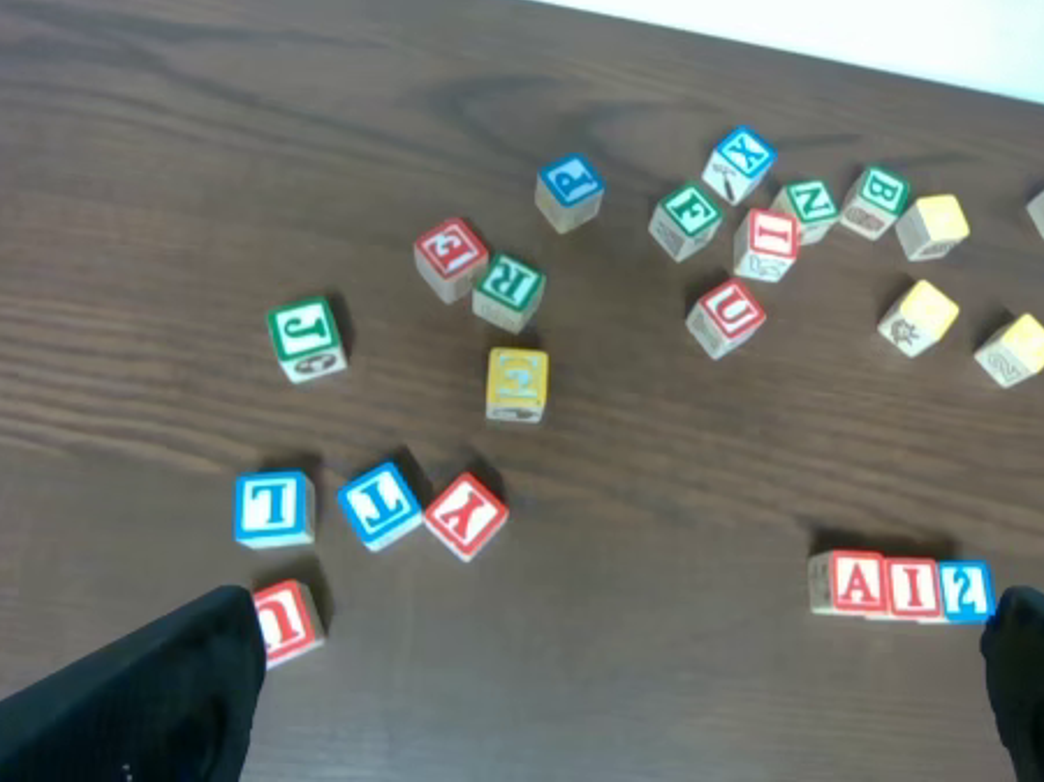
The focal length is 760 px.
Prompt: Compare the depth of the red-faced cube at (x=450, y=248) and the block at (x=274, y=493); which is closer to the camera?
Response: The block is nearer.

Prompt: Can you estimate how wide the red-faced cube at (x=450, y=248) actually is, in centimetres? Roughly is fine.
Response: About 4 cm.

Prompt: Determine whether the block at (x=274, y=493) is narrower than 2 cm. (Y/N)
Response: N.

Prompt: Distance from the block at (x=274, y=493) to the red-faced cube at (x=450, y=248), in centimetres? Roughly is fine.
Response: That's roughly 15 cm.

